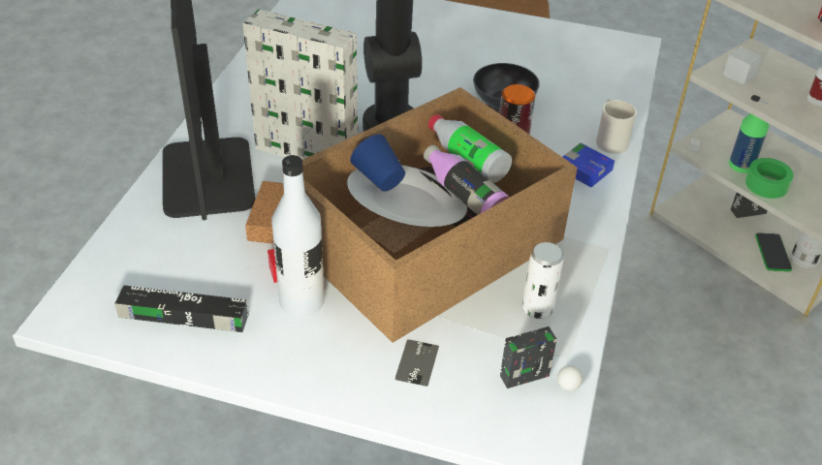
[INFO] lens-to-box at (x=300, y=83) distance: 175cm
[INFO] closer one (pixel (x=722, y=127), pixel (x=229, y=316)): pixel (x=229, y=316)
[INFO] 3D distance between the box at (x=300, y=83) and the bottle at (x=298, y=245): 41cm
